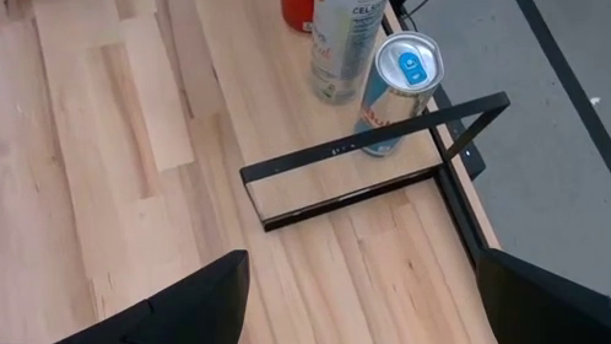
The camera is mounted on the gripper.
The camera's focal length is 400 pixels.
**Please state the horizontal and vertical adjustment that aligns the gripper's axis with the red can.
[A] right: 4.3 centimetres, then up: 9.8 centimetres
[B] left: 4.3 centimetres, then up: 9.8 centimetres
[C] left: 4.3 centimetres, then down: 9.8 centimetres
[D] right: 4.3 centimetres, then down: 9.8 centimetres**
[B] left: 4.3 centimetres, then up: 9.8 centimetres

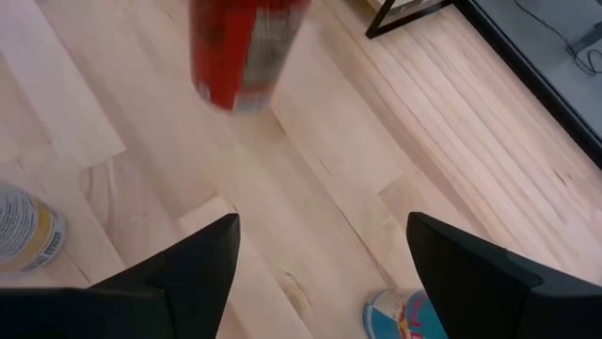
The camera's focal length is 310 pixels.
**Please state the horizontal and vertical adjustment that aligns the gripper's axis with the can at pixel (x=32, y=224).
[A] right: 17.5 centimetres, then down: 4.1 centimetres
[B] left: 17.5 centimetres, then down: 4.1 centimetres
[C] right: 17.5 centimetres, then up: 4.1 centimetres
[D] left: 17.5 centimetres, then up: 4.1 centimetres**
[B] left: 17.5 centimetres, then down: 4.1 centimetres

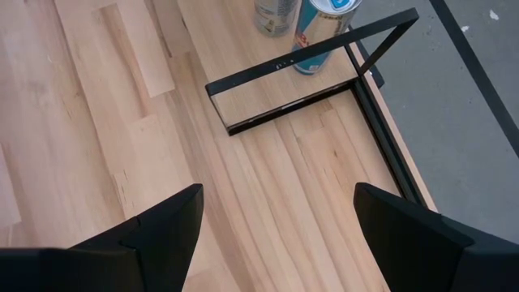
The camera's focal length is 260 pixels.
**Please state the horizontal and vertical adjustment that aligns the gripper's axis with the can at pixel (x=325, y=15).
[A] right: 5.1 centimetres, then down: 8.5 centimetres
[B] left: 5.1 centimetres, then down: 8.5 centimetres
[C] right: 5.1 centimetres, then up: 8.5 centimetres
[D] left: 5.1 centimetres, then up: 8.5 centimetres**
[C] right: 5.1 centimetres, then up: 8.5 centimetres

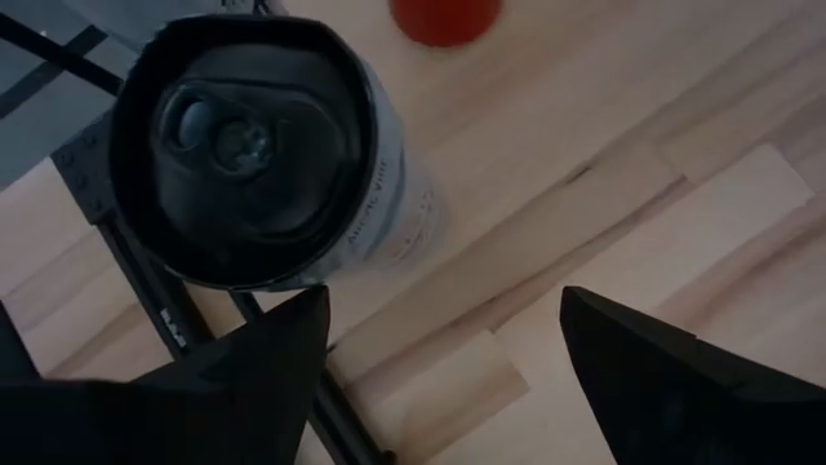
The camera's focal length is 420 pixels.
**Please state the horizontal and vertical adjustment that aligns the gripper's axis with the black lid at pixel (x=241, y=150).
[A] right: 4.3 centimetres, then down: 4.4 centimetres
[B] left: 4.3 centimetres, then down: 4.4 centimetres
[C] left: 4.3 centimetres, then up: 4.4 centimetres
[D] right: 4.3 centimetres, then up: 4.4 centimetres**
[C] left: 4.3 centimetres, then up: 4.4 centimetres

